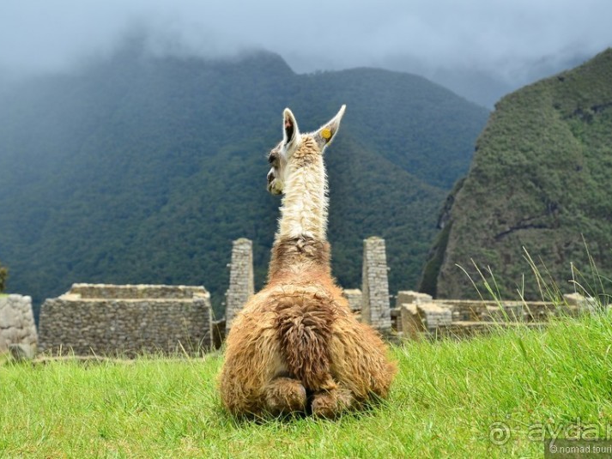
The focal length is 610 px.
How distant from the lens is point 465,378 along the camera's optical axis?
421 centimetres

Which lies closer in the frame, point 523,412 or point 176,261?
point 523,412

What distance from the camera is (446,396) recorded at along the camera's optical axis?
4013mm

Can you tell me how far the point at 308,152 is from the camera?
5.64 m

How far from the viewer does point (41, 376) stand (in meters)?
6.74

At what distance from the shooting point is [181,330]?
17109 mm

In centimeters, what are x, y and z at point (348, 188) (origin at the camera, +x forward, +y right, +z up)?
(7033, 491, 472)

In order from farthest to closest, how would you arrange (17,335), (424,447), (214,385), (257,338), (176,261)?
1. (176,261)
2. (17,335)
3. (214,385)
4. (257,338)
5. (424,447)

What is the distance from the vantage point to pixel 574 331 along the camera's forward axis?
4332 mm

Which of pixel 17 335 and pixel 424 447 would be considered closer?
pixel 424 447

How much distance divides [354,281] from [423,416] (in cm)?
4362

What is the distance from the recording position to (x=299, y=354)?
13.1 ft

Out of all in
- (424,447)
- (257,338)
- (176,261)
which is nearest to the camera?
(424,447)

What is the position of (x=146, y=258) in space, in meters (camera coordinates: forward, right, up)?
(64.21, -16.79, -3.07)

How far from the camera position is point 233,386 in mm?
4197

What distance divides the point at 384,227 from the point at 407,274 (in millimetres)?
5773

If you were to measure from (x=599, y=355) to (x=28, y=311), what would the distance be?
19.0 meters

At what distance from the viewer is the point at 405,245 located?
7035cm

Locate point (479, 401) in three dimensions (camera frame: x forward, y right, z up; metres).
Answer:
(3.72, 1.05, -1.04)

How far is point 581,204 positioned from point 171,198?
49.2 meters

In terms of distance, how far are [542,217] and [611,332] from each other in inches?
2785

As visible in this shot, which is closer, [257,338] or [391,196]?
[257,338]

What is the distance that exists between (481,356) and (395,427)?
1.65 metres
